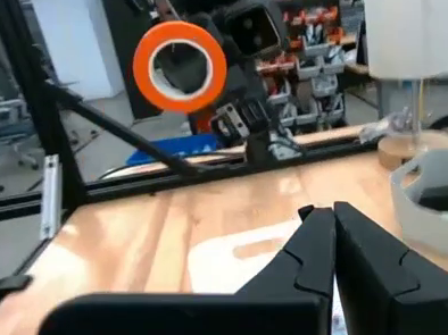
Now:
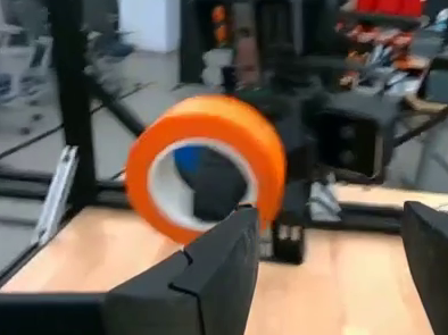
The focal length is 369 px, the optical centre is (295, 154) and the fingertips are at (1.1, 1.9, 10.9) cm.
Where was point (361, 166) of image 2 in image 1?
[267, 42]
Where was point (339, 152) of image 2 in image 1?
[252, 40]
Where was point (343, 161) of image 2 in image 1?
[257, 45]
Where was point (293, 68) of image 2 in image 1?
[196, 0]
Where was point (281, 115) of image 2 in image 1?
[204, 24]
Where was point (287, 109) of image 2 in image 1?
[205, 20]
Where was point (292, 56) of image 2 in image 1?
out of view
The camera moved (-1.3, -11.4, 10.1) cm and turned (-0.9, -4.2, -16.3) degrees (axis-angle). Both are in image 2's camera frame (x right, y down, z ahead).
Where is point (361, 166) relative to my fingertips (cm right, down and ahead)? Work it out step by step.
In image 1: (267, 42)
Lens distortion: small
With the camera's turn undone = (267, 42) rotated by (0.9, 4.2, 16.3) degrees = (327, 36)
Shift in y = 36 − 166 = -130 px
Pixels from centre = 36 − 154 = -118 px
Depth = (focal length × move down − pixels from centre × move ahead) ÷ shift = (369 × (-11.4) − (-118) × 10.1) ÷ (-130) = (-4206.6 − (-1191.8)) ÷ (-130) = -3014.8 ÷ (-130) = 23.2 cm
Right of the camera = (x − centre x) × depth ÷ focal length = (361 − 295) × 23.2 ÷ 369 = 4.1 cm
Down from the camera = (y − centre y) × depth ÷ focal length = (166 − 154) × 23.2 ÷ 369 = 0.8 cm
Offset = (right, down, depth) − fingertips = (4.1, 0.8, 23.2) − (1.1, 1.9, 10.9) = (3.0, -1.1, 12.3) cm
Between the fingers? no
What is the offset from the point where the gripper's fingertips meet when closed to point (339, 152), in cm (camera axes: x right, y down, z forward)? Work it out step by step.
In image 1: (252, 40)
Lens distortion: small
With the camera's turn undone = (252, 40) rotated by (0.9, 4.2, 16.3) degrees = (313, 30)
Shift in y = 30 − 152 = -122 px
Pixels from centre = 30 − 154 = -124 px
Depth = (focal length × move down − pixels from centre × move ahead) ÷ shift = (369 × (-11.4) − (-124) × 10.1) ÷ (-122) = (-4206.6 − (-1252.4)) ÷ (-122) = -2954.2 ÷ (-122) = 24.2 cm
Right of the camera = (x − centre x) × depth ÷ focal length = (339 − 295) × 24.2 ÷ 369 = 2.9 cm
Down from the camera = (y − centre y) × depth ÷ focal length = (152 − 154) × 24.2 ÷ 369 = -0.1 cm
Offset = (right, down, depth) − fingertips = (2.9, -0.1, 24.2) − (1.1, 1.9, 10.9) = (1.8, -2.0, 13.3) cm
Between the fingers? no
